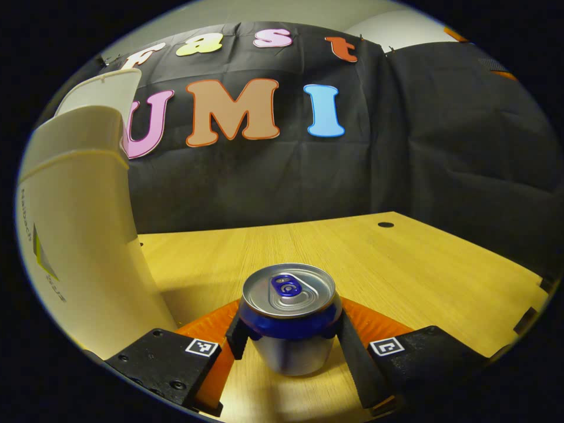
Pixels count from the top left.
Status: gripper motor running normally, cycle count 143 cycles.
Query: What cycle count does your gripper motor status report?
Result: The status reports 143 cycles.
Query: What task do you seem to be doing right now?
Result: I seem to be grasping or placing a drink can on the table.
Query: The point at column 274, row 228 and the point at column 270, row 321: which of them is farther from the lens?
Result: point at column 274, row 228
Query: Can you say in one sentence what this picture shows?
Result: A two-fingered gripper is around a blue and silver drink can on a light wooden table, with colourful letters on a black backdrop behind it.
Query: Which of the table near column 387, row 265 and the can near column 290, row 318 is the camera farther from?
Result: table
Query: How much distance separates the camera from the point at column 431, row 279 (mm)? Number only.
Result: 229
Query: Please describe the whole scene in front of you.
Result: My gripper's two fingers are on either side of a blue and silver can on a light wooden tabletop. A large off-white object with rounded edges stands on the left. Behind the table hangs a black backdrop with colourful letters spelling 'Fast UMI'.
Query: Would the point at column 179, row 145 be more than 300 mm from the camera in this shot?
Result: yes
